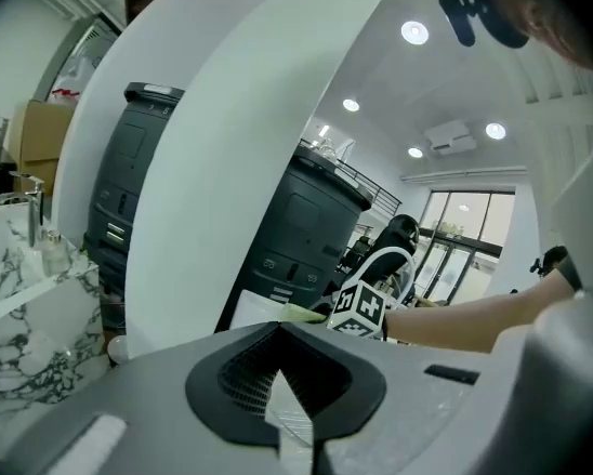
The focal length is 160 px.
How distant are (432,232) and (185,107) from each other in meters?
6.583

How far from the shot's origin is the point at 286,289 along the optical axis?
0.745m

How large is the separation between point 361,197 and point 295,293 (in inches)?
22.02

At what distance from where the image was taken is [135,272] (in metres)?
0.229

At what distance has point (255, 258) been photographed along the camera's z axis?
0.667 meters

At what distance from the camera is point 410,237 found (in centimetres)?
105.4

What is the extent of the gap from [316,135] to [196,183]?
20.883 ft

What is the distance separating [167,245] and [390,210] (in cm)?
710.6

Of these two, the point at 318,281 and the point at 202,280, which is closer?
the point at 202,280

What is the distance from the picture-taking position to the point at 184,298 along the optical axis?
262 millimetres

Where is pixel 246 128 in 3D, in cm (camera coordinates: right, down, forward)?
(-7.9, -18.0, 23.0)

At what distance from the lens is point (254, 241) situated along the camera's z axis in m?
0.652

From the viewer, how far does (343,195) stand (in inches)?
28.79

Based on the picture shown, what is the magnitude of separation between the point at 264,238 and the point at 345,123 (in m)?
6.306

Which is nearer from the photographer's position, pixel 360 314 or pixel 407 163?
pixel 360 314

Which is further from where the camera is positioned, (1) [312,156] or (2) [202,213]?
(1) [312,156]

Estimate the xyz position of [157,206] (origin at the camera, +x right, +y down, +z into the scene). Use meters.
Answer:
(-0.234, -0.056, 0.218)

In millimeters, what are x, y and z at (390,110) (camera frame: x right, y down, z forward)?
(2921, -3854, 3952)

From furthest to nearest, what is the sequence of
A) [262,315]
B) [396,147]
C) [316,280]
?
1. [396,147]
2. [316,280]
3. [262,315]

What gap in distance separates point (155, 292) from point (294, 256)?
546 millimetres

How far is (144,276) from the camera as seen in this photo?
0.234 meters

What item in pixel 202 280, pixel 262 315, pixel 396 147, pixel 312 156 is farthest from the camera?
pixel 396 147

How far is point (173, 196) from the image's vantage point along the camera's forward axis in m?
0.221
